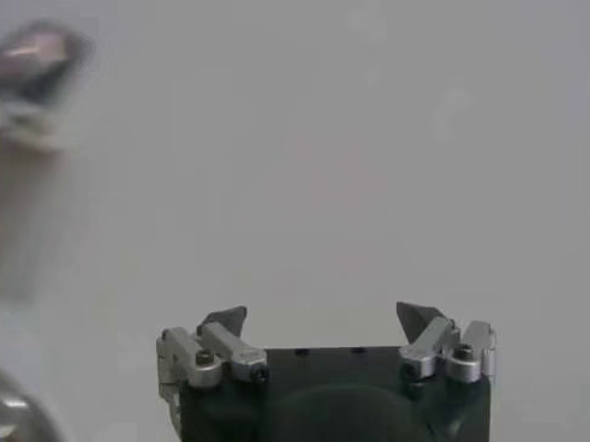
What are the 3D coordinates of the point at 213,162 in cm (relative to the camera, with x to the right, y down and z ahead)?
(-12.5, -8.9, 61.5)

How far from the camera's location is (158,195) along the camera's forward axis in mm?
665

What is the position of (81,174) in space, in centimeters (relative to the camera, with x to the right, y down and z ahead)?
(-43.0, -9.3, 81.4)

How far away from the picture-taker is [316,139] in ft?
1.72

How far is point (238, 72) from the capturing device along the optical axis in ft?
2.12

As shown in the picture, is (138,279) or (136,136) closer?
(138,279)

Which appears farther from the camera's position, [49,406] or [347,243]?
[49,406]

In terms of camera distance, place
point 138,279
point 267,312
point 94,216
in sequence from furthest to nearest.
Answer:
1. point 94,216
2. point 138,279
3. point 267,312

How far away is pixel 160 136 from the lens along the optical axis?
71.0 cm

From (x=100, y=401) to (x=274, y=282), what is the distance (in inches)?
13.41

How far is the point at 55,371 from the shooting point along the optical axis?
657mm

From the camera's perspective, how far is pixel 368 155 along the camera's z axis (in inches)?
19.01

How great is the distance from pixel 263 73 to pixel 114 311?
440mm

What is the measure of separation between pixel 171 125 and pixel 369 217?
0.42 meters

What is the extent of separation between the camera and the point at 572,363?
1.150 feet

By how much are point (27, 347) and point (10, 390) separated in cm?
11.1

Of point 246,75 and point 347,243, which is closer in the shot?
point 347,243

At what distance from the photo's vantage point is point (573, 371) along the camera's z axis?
0.35 meters

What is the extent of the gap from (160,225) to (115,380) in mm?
238

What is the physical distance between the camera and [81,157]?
2.730 ft

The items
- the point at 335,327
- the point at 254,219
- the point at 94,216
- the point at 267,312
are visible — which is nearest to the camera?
the point at 335,327

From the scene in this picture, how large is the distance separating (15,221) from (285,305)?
28.65 inches

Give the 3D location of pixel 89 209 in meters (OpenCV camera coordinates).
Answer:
(-0.386, -0.021, 0.761)
